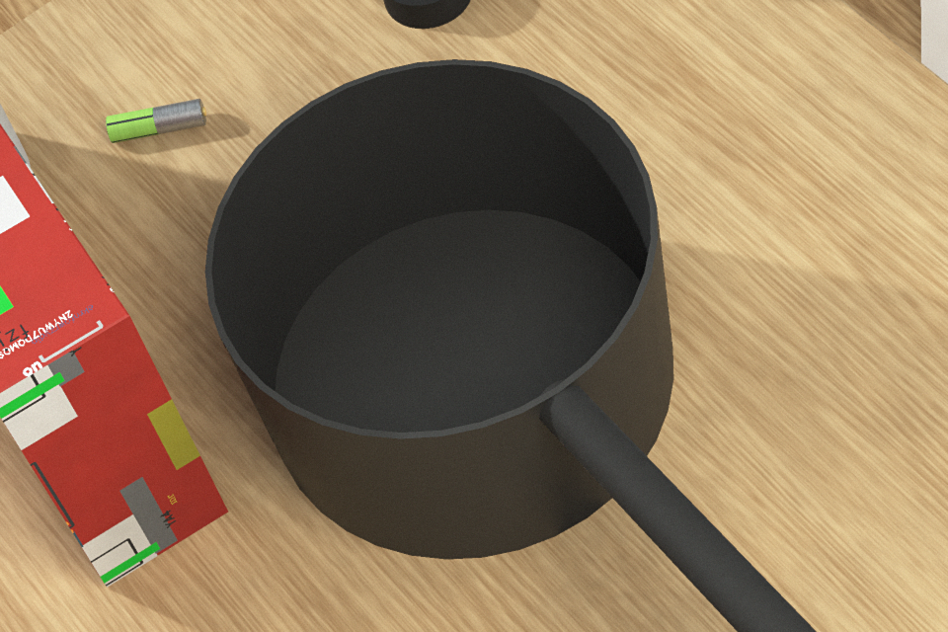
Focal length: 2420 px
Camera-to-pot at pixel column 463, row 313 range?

Somewhere near 45.9 in.

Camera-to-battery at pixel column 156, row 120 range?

Its depth is about 49.2 in.

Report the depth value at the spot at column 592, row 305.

Looks like 45.5 in.

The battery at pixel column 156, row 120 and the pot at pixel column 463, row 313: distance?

Roughly 8.1 in in a straight line.

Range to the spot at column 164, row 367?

It's about 46.5 in away.

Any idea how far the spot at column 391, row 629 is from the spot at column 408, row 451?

4.4 in or so.

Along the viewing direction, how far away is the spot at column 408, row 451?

Estimated at 39.8 in.

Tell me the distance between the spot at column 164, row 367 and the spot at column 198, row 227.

I'd say 3.3 in.

